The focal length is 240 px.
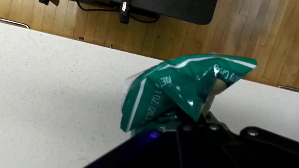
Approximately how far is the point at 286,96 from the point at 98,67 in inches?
19.22

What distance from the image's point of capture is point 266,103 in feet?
2.03

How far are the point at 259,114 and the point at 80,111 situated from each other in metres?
0.46

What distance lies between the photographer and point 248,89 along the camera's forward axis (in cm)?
60.4

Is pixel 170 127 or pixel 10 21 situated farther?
pixel 10 21

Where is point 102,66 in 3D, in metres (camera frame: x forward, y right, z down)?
(0.543, -0.109, -0.039)

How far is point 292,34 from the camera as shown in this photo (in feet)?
4.75

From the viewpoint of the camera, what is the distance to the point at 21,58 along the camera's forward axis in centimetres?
51.4

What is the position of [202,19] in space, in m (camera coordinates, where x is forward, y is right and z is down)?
(0.549, 0.121, -0.147)

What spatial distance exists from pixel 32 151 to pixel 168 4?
0.47 meters

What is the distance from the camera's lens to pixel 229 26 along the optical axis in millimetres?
1388

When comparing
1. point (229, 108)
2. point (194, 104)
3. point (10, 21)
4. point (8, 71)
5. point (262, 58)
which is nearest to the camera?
point (194, 104)

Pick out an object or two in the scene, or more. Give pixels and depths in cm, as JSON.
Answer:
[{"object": "packet", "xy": [171, 89], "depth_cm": 13.6}]

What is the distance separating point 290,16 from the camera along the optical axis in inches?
56.35

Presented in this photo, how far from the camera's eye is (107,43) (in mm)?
1303

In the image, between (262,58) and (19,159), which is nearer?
(19,159)

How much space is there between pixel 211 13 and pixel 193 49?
837 mm

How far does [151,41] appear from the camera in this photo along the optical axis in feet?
4.38
